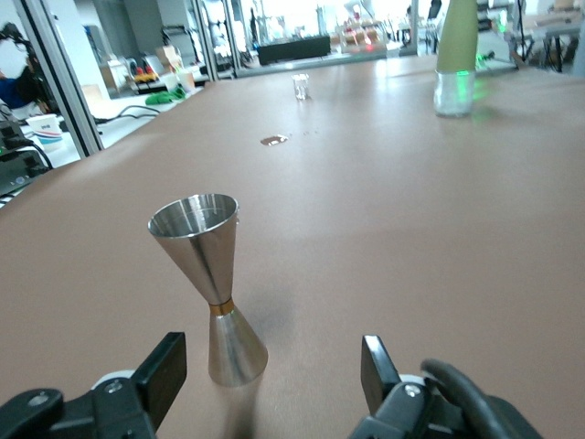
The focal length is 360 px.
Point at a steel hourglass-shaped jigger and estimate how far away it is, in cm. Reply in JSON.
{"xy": [215, 293], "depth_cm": 20.1}
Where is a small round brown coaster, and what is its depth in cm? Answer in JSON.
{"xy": [272, 140], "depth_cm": 72.4}
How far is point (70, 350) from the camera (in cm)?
27.1
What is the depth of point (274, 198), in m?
0.471
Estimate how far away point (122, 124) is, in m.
1.149
